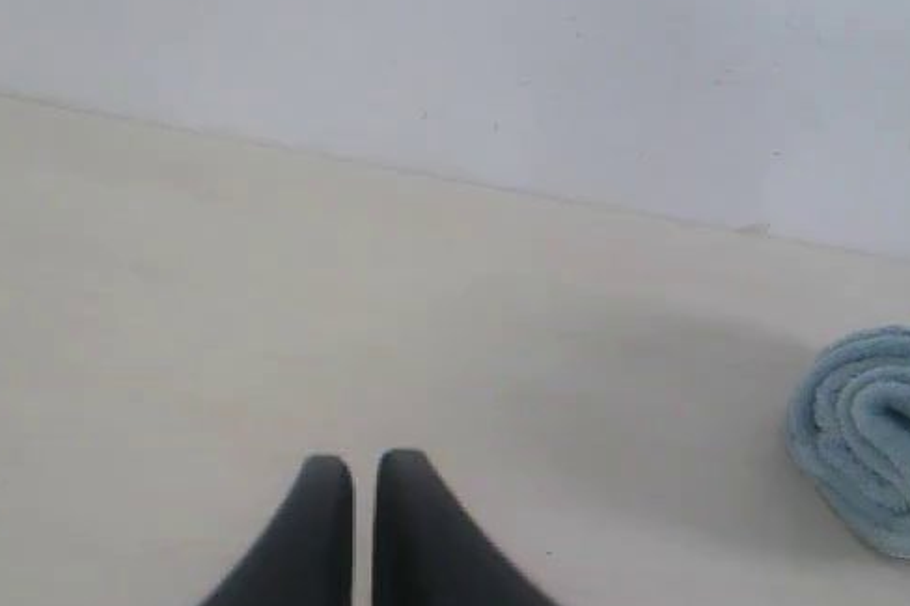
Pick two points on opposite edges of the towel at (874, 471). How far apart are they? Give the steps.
Actual size ≈ 9.6 cm
Edge pixels: (874, 329), (874, 550)
Apparent size = 550 - 329 = 221 px
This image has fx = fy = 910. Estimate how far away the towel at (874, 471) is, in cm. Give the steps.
Distance = focal length * actual size / apparent size = 910 * 9.6 / 221 = 39.5 cm
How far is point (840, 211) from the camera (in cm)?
65.0
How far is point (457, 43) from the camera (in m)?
0.597
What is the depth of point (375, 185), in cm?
62.5
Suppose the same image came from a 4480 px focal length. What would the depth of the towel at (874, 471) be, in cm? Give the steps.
Distance = focal length * actual size / apparent size = 4480 * 9.6 / 221 = 194.6 cm
